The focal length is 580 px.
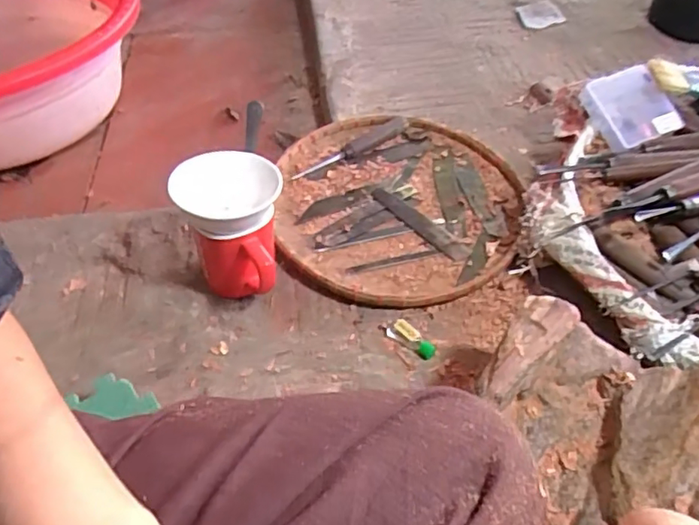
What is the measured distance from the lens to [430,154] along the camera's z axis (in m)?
0.73

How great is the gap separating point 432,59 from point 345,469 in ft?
2.48

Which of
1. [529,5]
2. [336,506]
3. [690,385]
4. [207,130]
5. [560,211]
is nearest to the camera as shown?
[336,506]

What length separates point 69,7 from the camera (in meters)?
0.99

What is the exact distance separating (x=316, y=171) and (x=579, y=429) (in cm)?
42.1

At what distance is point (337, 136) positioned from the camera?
0.76 m

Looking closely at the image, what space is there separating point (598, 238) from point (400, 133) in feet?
1.02

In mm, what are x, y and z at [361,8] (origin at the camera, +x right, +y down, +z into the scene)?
(23, -465, 1056)

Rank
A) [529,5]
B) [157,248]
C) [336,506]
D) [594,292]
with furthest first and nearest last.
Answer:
[529,5]
[157,248]
[594,292]
[336,506]

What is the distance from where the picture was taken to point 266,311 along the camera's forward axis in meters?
0.58

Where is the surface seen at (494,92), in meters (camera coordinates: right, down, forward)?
(0.210, -0.245, 0.830)

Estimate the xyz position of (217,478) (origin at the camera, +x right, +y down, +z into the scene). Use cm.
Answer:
(-6.5, 10.6, 28.4)

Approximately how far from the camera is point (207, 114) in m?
0.90

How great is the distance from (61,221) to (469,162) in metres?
0.49

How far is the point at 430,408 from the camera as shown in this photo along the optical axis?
0.31 meters

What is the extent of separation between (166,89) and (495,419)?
2.794 feet

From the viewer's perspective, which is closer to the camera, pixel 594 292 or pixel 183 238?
pixel 594 292

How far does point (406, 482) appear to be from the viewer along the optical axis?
275 millimetres

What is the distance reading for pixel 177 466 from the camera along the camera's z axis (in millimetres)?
292

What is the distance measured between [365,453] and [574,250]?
0.33 m

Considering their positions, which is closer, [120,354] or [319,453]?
[319,453]

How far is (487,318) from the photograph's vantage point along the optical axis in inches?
22.09

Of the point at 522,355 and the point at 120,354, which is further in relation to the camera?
the point at 120,354
